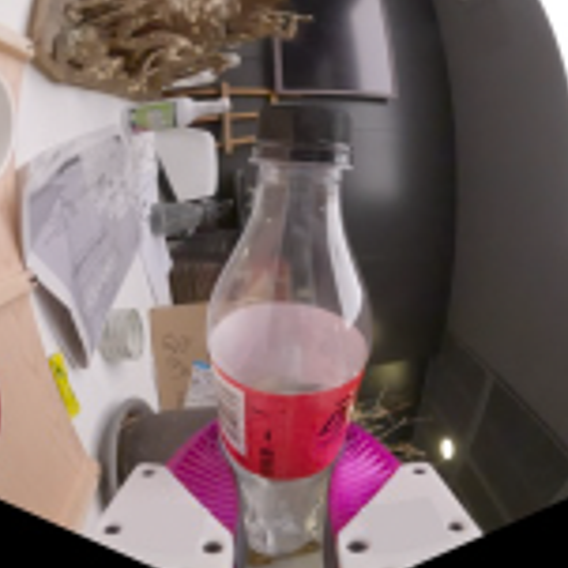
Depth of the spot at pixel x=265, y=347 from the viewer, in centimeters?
8.2 cm.
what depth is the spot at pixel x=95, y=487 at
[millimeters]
310 mm.
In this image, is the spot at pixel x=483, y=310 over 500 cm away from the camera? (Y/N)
N.
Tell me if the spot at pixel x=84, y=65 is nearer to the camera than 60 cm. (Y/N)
Y.
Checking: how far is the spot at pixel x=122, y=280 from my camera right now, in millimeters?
531 mm.
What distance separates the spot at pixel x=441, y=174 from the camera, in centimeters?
240.0 cm.
